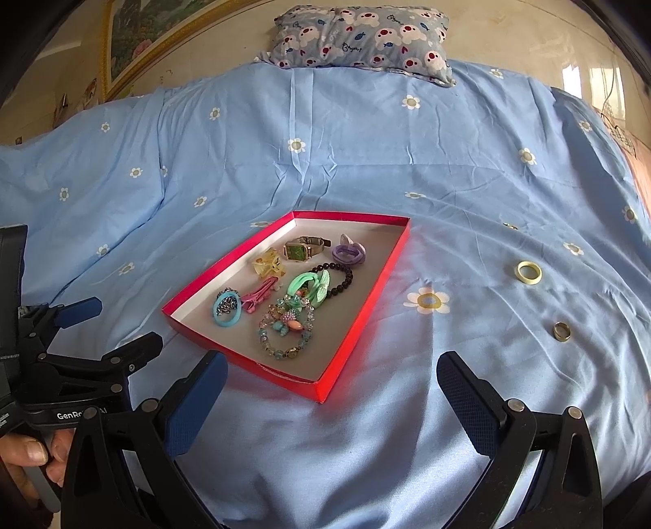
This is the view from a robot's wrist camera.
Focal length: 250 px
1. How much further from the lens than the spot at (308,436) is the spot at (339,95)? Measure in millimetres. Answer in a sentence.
The spot at (339,95) is more remote from the camera than the spot at (308,436) by 399 mm.
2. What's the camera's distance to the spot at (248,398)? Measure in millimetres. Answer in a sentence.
The spot at (248,398) appears at a camera distance of 163 mm.
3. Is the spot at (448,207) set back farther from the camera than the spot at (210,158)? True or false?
false
